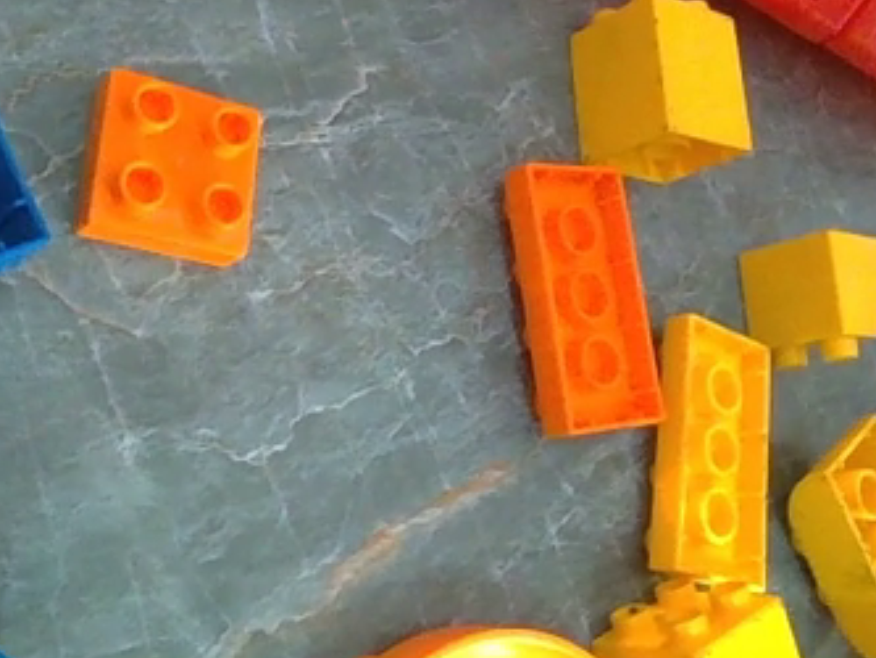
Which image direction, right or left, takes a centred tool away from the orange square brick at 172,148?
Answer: Right
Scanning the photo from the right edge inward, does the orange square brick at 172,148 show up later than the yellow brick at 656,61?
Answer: Yes
